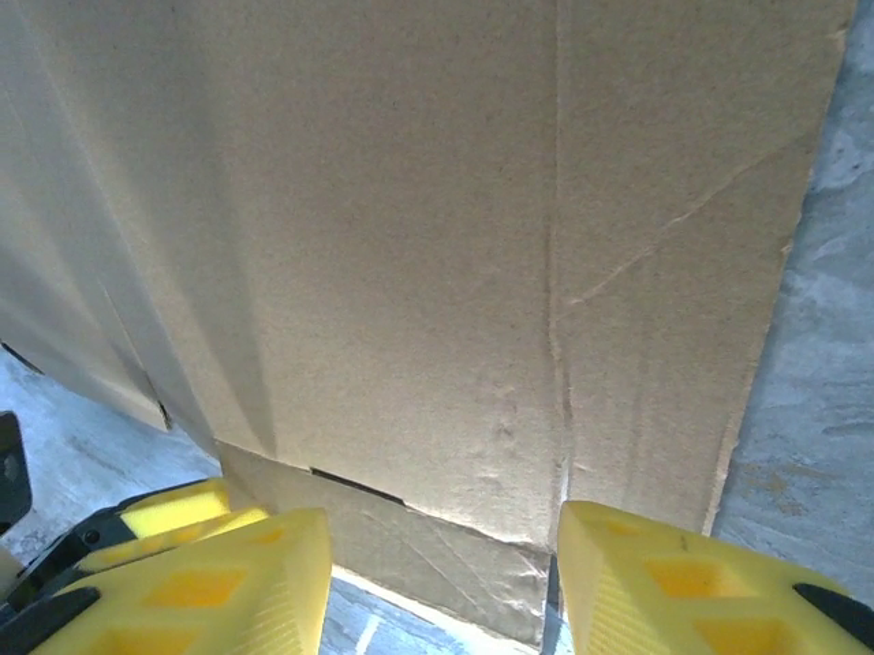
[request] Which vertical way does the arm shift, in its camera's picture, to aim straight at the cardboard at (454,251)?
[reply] up
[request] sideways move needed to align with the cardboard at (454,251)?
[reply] right 0.1 in
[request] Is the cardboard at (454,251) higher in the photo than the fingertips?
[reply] yes
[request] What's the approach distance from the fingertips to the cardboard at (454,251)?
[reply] ~2.0 in
